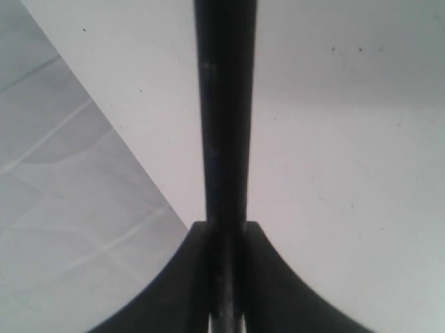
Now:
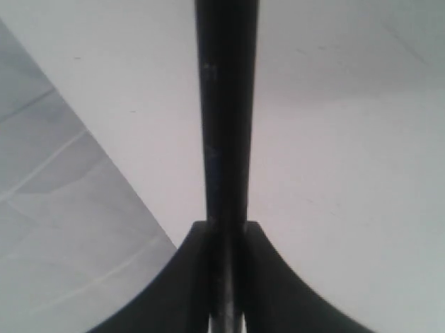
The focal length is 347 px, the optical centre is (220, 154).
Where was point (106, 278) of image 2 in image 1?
[111, 245]
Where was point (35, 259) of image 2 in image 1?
[41, 226]
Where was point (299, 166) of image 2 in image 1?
[309, 163]
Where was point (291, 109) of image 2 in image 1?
[305, 105]
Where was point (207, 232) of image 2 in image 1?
on the gripper
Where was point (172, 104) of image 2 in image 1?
[179, 86]
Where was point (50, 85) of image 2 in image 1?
[55, 52]
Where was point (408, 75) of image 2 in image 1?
out of view
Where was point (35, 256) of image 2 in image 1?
[42, 223]
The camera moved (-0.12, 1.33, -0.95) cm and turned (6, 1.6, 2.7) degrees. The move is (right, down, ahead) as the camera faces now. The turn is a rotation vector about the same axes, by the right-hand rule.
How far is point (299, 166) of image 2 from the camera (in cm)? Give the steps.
In image 1: (309, 163)
Lens distortion: small
Corrected for the turn = (309, 163) rotated by (-6, -1.6, -2.7) degrees = (301, 195)
Parallax in y = 195 − 166 = 29 px
Pixels from centre = 195 − 154 = 41 px
Depth = (focal length × move down − pixels from centre × move ahead) ÷ parallax = (347 × 1.33 − 41 × (-0.95)) ÷ 29 = (461.51 − (-38.95)) ÷ 29 = 500.46 ÷ 29 = 17.3 cm
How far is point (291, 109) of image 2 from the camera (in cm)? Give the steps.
In image 1: (305, 105)
Lens distortion: small
Corrected for the turn = (305, 105) rotated by (-6, -1.6, -2.7) degrees = (293, 138)
Parallax in y = 138 − 109 = 29 px
Pixels from centre = 138 − 154 = -16 px
Depth = (focal length × move down − pixels from centre × move ahead) ÷ parallax = (347 × 1.33 − (-16) × (-0.95)) ÷ 29 = (461.51 − 15.2) ÷ 29 = 446.31 ÷ 29 = 15.4 cm
